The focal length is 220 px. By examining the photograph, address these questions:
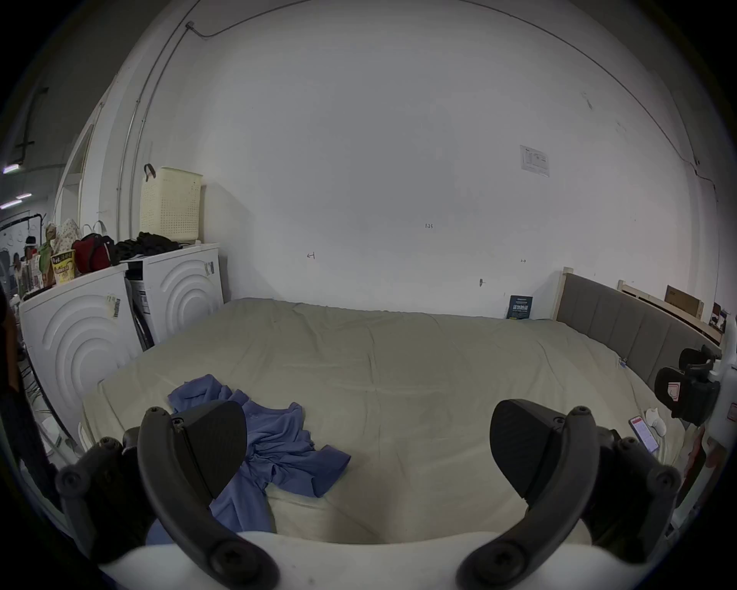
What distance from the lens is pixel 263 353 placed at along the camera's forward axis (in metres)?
0.667

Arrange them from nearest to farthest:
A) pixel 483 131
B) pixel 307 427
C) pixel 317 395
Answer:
pixel 307 427, pixel 317 395, pixel 483 131

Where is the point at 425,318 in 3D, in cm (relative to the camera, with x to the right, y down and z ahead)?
(28.6, 11.4, 106.4)

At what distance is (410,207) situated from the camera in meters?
1.087

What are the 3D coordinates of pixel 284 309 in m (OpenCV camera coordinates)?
(-0.434, 0.070, 1.072)

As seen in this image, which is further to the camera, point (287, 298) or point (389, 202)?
point (287, 298)

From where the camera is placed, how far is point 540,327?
0.944 m

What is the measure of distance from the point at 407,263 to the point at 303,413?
3.025 ft

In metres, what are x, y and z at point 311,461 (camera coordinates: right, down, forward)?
(-0.103, 0.297, 0.311)

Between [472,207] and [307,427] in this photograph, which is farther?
[472,207]

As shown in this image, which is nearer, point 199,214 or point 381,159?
point 381,159

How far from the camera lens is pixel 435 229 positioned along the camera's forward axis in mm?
1103

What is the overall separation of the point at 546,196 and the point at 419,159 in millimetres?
829

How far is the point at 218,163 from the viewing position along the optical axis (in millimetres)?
1088

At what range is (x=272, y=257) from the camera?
1235mm

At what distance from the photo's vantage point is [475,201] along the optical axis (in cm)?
103.7

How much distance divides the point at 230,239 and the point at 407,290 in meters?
1.185

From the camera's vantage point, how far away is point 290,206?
1144 millimetres

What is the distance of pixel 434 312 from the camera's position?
1223 millimetres

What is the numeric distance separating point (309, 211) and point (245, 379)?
36.99 inches

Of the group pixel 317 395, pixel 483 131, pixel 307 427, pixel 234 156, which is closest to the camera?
pixel 307 427

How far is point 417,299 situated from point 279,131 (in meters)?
1.326

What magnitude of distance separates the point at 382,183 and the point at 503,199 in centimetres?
69.4
